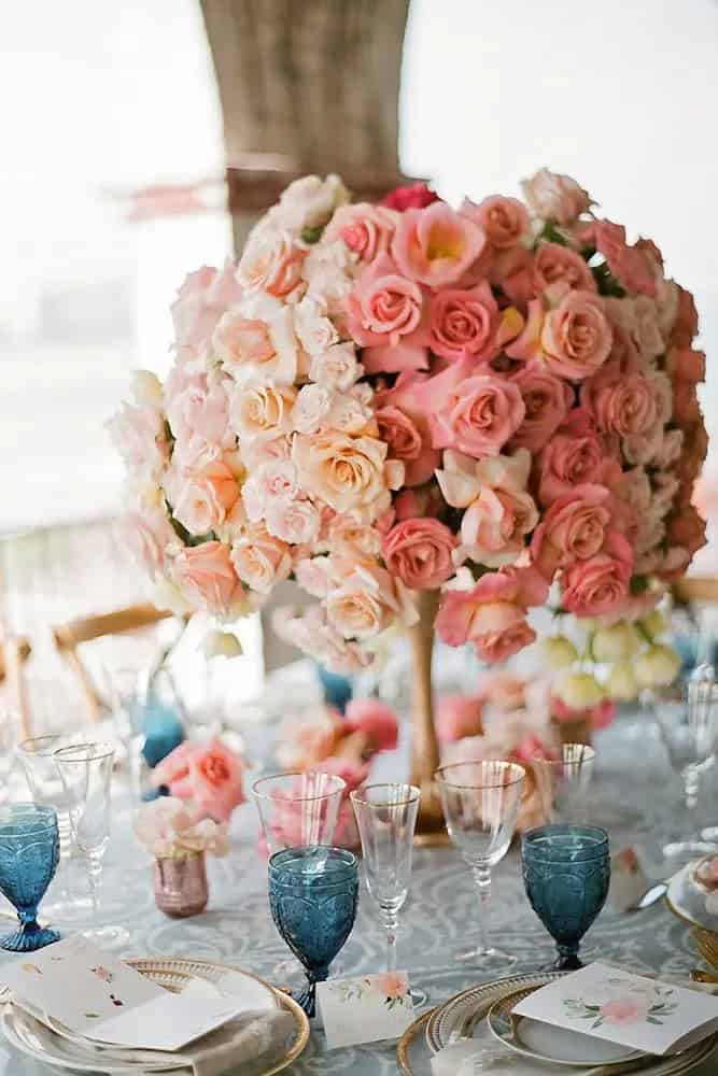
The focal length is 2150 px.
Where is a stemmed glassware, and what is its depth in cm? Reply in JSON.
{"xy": [481, 833], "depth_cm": 196.6}
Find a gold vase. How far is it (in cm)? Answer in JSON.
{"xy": [424, 724], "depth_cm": 238.6}
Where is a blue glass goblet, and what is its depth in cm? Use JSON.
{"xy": [314, 907], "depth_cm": 184.8}
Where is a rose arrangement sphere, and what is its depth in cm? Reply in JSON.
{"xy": [421, 420], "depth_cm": 211.5}
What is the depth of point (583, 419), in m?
2.164
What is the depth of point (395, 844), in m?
1.903
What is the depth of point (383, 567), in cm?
213.9
